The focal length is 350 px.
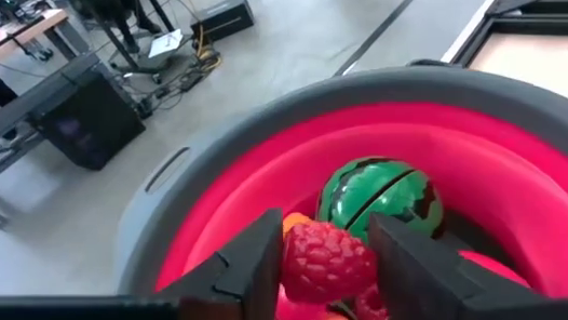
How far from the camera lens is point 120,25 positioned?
9.731 feet

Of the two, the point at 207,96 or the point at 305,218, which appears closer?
the point at 305,218

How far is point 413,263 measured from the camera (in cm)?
7.4

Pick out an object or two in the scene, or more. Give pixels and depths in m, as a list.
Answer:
- toy raspberry (326, 263): 0.090 m

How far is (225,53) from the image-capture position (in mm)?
2892

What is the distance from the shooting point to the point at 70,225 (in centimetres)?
201.4

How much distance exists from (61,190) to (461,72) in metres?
2.658

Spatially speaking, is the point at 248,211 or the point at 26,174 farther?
the point at 26,174

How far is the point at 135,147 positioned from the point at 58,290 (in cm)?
98.5

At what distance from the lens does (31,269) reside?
1.869 metres

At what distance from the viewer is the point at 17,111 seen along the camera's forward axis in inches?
83.66

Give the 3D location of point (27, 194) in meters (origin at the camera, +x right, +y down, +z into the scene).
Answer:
(-1.774, 0.236, 2.450)

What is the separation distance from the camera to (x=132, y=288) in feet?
0.484

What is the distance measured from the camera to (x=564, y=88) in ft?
1.297

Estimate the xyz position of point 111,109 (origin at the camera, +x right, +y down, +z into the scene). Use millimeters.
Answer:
(-1112, -324, 2288)

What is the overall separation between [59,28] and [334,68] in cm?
179.2

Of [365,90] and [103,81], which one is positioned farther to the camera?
[103,81]

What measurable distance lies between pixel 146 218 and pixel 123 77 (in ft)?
10.378
